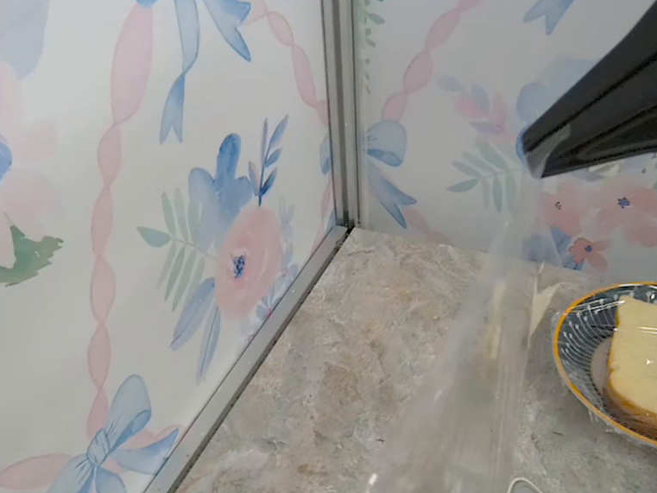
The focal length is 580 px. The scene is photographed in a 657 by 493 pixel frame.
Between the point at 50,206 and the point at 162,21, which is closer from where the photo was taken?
the point at 50,206

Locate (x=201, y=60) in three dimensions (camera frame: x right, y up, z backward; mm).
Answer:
(-121, 157, -545)

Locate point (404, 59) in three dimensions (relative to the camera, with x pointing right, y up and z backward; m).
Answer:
(0.084, 0.208, -0.765)

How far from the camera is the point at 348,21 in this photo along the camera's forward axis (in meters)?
0.750

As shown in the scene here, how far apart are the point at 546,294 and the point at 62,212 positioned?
0.546 metres

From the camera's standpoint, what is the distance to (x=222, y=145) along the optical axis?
1.946ft

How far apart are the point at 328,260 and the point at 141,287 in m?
0.352

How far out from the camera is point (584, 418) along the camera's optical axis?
57.9 centimetres

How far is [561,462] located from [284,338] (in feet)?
1.011

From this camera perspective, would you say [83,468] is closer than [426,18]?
Yes

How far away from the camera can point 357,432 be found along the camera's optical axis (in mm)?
575

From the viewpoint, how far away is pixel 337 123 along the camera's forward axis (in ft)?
2.670

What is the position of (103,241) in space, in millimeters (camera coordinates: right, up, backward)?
(-187, 3, -457)

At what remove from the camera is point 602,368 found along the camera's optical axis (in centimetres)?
58.3

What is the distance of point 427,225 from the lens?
874 mm

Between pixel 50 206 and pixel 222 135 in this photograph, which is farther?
pixel 222 135

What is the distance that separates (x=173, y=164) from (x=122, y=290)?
0.118 meters

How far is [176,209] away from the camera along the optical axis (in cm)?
54.1

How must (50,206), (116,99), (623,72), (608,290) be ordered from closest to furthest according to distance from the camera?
(623,72) < (50,206) < (116,99) < (608,290)

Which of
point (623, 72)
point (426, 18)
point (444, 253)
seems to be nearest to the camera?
point (623, 72)

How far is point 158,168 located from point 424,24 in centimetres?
38.4

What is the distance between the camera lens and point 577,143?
185 millimetres

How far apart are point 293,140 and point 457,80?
0.205 meters
